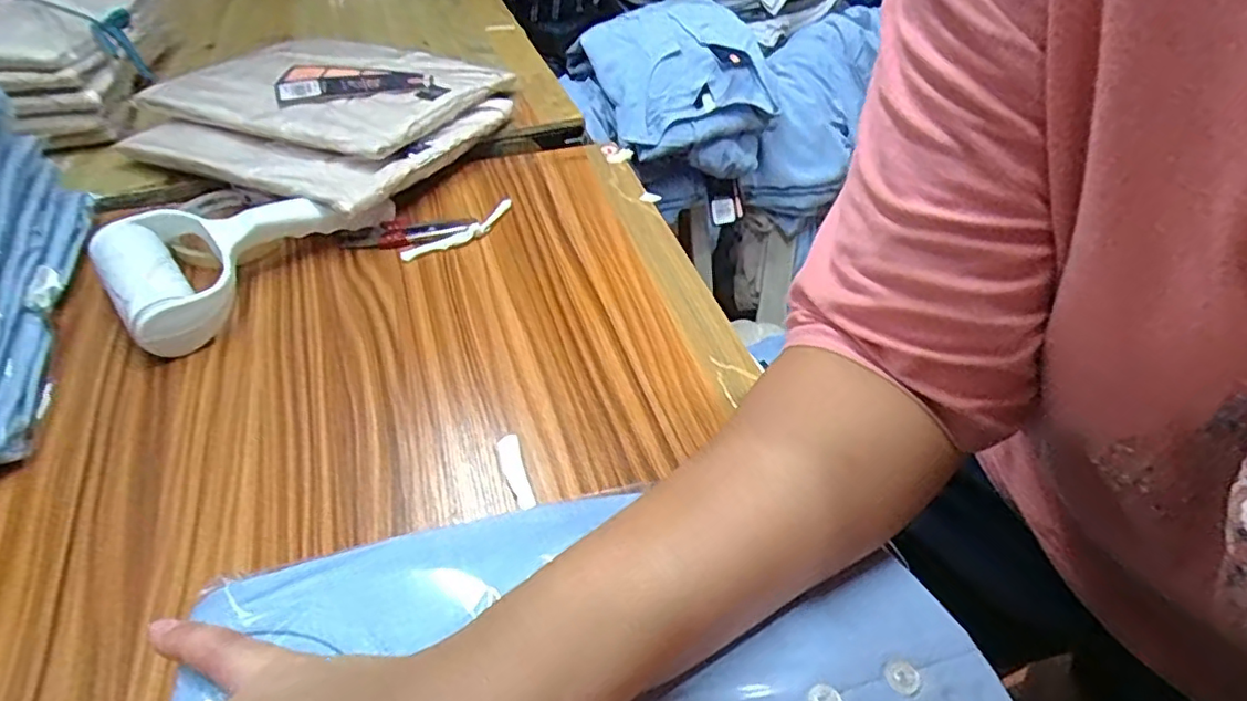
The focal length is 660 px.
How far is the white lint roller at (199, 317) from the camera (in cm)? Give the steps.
Endpoints: (118, 316), (329, 210)
Actual size: about 16.0 cm
Size in pixels = sqrt((329 - 118)^2 + (316 - 210)^2) = 236 px
Distance = focal length * actual size / size in pixels = 660 * 16.0 / 236 = 44.7 cm
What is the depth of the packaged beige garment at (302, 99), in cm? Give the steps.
Endpoints: (137, 102), (513, 74)
Actual size: about 33.3 cm
Size in pixels = sqrt((513 - 137)^2 + (102 - 74)^2) = 377 px
Distance = focal length * actual size / size in pixels = 660 * 33.3 / 377 = 58.3 cm
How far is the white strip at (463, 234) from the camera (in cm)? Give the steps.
Endpoints: (401, 261), (512, 205)
Actual size: about 9.5 cm
Size in pixels = sqrt((512 - 401)^2 + (261 - 205)^2) = 124 px
Distance = focal length * actual size / size in pixels = 660 * 9.5 / 124 = 50.6 cm
